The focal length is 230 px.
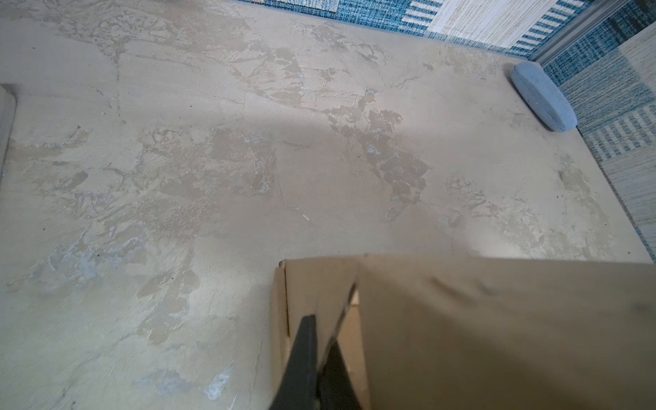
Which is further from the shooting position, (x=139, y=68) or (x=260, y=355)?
(x=139, y=68)

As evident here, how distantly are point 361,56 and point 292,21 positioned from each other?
124mm

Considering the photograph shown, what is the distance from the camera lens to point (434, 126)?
0.379 m

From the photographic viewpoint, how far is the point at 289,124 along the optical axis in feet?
0.993

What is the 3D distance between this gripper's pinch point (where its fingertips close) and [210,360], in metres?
0.158

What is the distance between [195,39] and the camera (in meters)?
0.309

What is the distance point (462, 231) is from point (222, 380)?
32.9 cm

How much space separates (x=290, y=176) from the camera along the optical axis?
0.909 feet

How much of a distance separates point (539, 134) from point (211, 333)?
64.3cm

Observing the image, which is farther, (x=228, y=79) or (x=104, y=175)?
(x=228, y=79)

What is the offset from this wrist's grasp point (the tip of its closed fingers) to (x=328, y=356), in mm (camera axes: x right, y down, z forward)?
(5, -5, -24)

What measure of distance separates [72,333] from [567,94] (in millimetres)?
952

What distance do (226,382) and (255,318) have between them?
0.050 m

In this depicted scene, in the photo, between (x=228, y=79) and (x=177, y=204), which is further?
(x=228, y=79)

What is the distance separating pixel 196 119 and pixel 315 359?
0.275 m

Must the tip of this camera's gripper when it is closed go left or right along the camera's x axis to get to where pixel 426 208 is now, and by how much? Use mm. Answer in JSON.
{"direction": "right", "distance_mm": 155}

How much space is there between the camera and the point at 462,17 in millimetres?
480

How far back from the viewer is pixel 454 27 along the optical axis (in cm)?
49.7

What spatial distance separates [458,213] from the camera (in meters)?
0.330

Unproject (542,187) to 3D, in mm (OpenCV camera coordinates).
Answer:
(402, -17, 404)

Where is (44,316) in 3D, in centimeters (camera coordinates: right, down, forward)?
(-21.1, 8.7, 17.9)

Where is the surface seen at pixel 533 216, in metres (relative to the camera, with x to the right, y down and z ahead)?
(0.356, 0.028, 0.372)

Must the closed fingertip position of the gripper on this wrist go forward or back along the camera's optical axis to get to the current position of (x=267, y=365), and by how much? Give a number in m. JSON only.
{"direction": "forward", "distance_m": 0.112}

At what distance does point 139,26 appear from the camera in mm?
292

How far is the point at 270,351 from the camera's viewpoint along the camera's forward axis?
0.210 metres

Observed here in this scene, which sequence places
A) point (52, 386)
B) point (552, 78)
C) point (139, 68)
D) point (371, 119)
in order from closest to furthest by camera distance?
point (52, 386) → point (139, 68) → point (371, 119) → point (552, 78)

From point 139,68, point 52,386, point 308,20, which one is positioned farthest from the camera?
point 308,20
